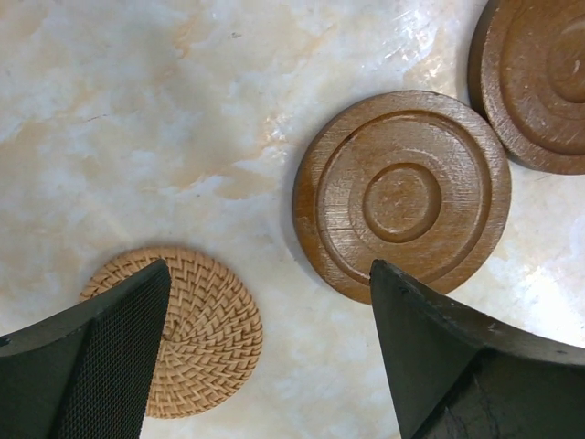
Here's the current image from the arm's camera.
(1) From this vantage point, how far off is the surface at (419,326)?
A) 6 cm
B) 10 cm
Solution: B
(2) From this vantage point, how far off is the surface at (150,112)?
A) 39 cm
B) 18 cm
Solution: B
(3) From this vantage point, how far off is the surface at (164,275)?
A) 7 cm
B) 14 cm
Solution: B
